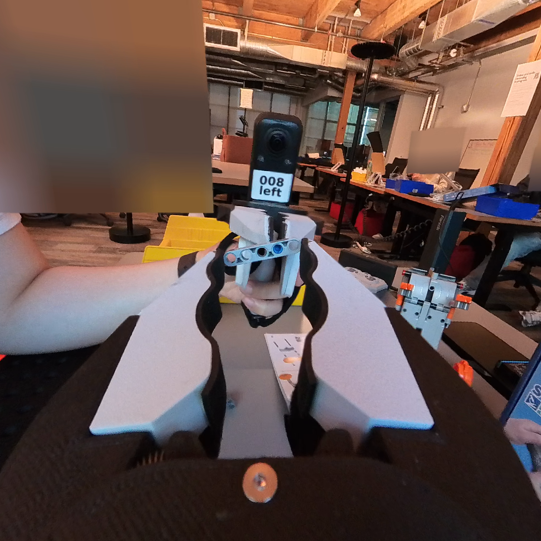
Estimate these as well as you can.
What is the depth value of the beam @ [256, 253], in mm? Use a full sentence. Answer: The beam @ [256, 253] lies at roughly 151 millimetres from the camera.
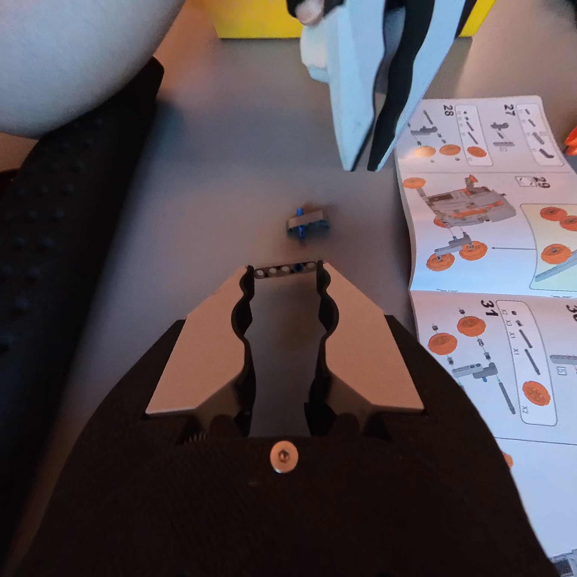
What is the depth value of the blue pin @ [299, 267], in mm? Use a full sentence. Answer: The blue pin @ [299, 267] lies at roughly 149 millimetres from the camera.
